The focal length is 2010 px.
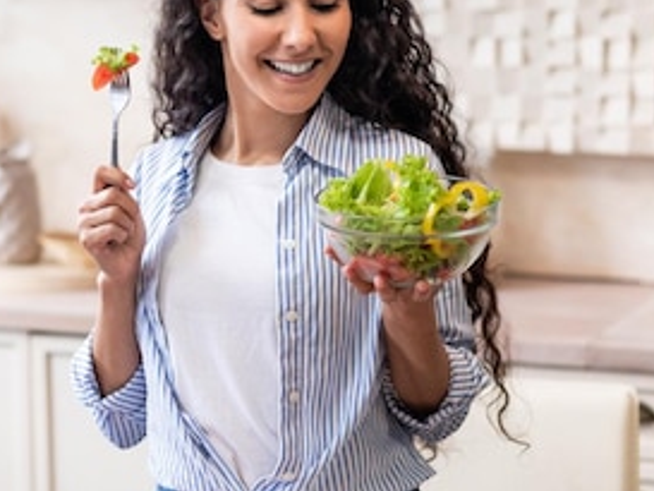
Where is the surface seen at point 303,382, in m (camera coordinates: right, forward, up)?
(-0.03, 2.27, -0.15)

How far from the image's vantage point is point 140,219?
230 centimetres

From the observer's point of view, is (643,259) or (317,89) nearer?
(317,89)

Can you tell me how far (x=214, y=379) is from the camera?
7.57ft

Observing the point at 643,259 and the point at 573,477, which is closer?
the point at 573,477

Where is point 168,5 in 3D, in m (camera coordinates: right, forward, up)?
(-0.19, 2.40, 0.29)

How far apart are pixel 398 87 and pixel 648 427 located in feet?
4.13

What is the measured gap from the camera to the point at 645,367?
3420 mm

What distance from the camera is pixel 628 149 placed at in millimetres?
3948

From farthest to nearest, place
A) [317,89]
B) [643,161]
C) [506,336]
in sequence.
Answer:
[643,161] > [506,336] > [317,89]

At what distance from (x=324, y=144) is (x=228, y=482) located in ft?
1.32

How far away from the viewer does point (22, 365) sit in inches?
151

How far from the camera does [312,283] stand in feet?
7.46

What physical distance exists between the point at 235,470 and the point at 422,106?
494 mm

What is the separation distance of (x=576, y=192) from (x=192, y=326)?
6.27 feet

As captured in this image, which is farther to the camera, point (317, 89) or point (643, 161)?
point (643, 161)

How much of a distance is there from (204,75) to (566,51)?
1647mm

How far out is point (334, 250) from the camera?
2045 mm

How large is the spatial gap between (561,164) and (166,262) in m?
1.88

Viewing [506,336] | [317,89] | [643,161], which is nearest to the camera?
[317,89]

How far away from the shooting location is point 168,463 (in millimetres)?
2326

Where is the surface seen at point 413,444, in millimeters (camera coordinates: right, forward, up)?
(100, 2333, -230)

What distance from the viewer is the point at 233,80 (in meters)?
2.36
